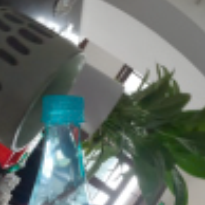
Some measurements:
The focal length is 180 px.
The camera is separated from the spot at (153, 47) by 113.0 cm.
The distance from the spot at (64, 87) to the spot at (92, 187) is 370.8 cm.
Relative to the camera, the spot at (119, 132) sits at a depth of 47.8 cm.
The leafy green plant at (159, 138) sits 42.3 cm from the camera.
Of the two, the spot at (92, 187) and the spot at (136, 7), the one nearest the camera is the spot at (136, 7).
